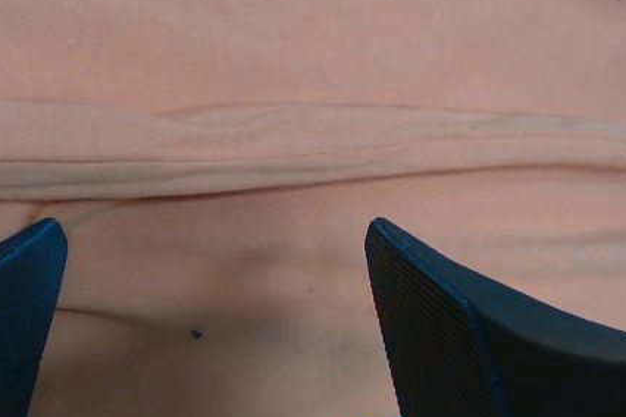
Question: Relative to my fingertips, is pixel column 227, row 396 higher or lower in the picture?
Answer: lower

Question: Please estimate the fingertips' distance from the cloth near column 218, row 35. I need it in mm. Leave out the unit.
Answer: 67

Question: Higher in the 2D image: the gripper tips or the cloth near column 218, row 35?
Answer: the cloth near column 218, row 35

